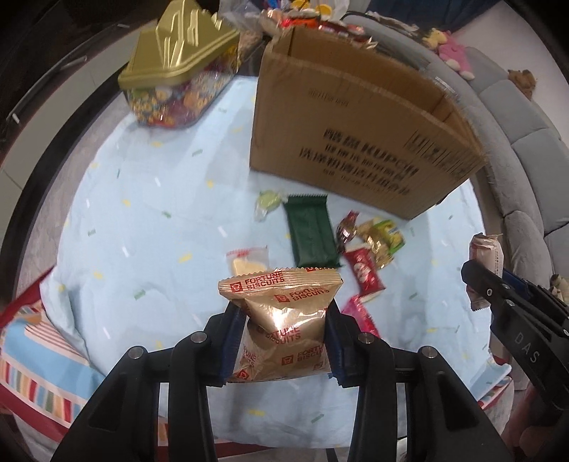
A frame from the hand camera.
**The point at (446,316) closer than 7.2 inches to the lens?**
no

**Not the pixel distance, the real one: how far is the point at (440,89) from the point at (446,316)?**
roughly 12.5 inches

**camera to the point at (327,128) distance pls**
roughly 6.7 inches

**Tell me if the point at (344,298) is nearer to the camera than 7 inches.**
no

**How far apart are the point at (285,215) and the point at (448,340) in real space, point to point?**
roughly 11.3 inches

